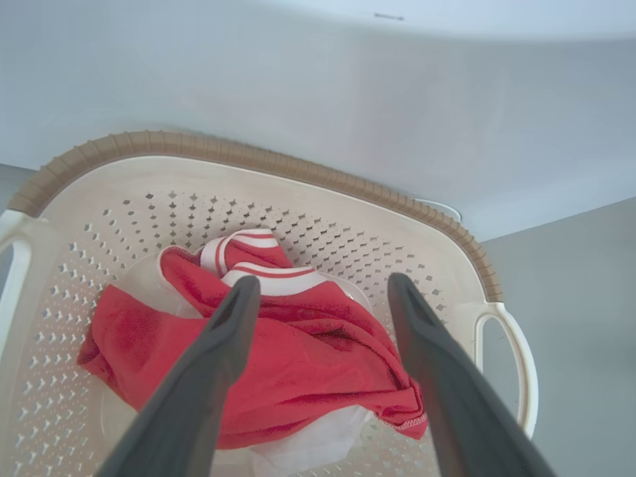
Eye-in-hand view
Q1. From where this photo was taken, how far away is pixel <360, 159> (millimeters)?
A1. Along the camera's viewing axis, pixel <360, 159> is 224 mm out.

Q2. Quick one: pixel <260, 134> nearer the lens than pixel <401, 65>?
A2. nope

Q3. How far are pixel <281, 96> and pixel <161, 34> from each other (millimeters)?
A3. The vector from pixel <281, 96> to pixel <161, 34> has a length of 59 mm.

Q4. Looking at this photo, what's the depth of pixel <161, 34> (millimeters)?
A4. Along the camera's viewing axis, pixel <161, 34> is 139 mm out.

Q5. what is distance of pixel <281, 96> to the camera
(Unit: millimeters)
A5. Pixel <281, 96> lies at roughly 171 mm from the camera.

